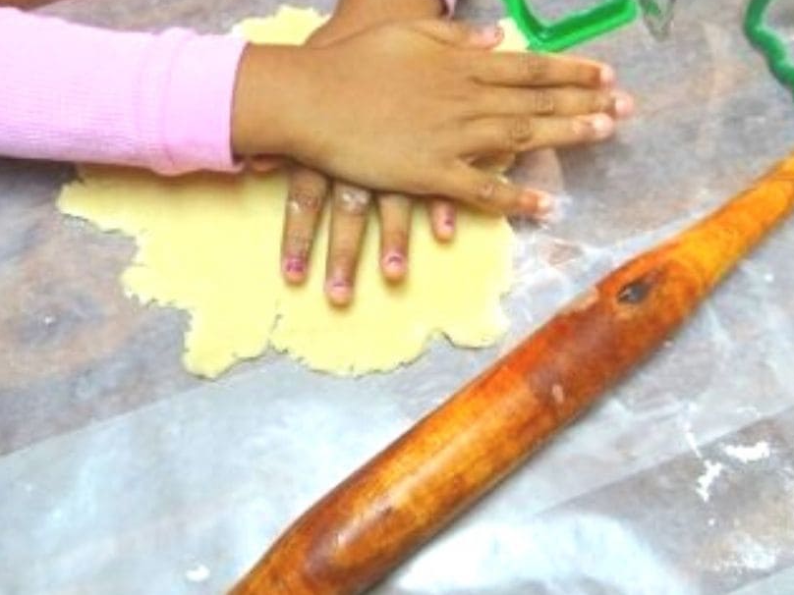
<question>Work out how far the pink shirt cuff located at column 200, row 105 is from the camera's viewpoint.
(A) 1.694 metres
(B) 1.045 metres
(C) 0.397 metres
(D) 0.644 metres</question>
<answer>D</answer>
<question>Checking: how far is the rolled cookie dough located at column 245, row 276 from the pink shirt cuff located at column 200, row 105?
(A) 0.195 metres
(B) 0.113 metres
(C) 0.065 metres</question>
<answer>C</answer>
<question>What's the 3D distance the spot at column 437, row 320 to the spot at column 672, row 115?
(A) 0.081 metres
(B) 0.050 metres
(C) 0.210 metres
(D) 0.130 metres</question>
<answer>D</answer>
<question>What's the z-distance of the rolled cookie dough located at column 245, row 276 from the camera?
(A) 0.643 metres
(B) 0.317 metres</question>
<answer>A</answer>
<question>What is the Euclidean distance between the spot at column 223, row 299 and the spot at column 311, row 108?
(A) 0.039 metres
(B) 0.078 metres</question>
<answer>B</answer>
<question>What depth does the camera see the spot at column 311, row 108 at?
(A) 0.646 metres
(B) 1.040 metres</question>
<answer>A</answer>
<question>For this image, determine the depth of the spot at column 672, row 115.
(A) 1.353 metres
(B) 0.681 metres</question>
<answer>B</answer>
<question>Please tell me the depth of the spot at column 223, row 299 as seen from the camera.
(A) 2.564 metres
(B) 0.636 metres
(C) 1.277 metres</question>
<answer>B</answer>
